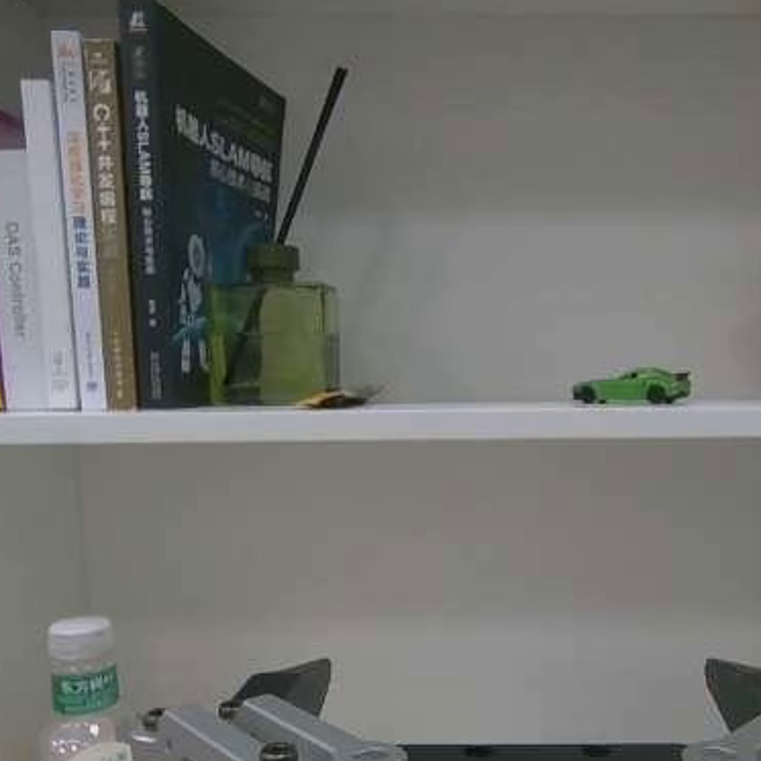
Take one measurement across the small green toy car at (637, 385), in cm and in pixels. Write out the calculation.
Real span: about 8.0 cm
Edges: (574, 385), (690, 385)
Span in pixels = 690 - 574 = 116 px
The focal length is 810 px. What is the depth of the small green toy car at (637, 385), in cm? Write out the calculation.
Distance from the camera = focal length * real span / span in pixels = 810 * 8.0 / 116 = 55.9 cm
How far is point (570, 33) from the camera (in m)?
0.67
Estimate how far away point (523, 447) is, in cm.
72.3
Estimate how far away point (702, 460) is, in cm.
72.9
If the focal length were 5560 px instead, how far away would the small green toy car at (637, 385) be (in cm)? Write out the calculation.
Distance from the camera = focal length * real span / span in pixels = 5560 * 8.0 / 116 = 383.4 cm
